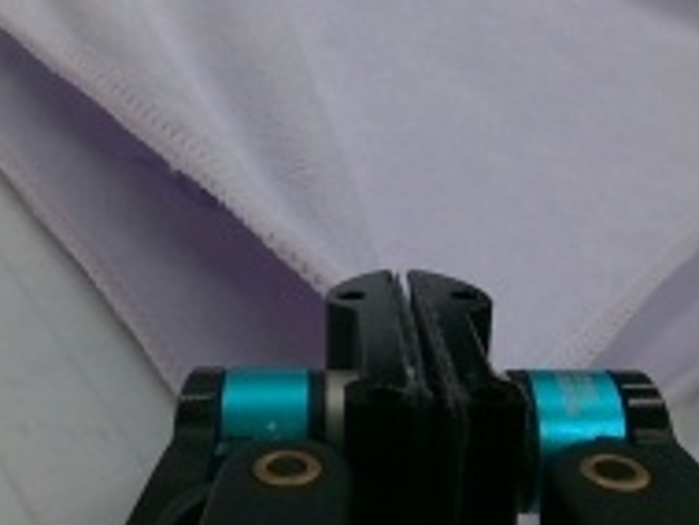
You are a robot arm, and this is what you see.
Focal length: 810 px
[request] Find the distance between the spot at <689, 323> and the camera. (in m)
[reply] The camera is 0.212m from the spot at <689, 323>.
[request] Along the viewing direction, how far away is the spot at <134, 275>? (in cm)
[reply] 16.4cm or so.
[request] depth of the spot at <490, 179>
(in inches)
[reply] About 8.8in.
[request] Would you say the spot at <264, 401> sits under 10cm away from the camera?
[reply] yes
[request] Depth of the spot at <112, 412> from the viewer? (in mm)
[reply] 141mm or so.
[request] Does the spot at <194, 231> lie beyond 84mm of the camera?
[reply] yes
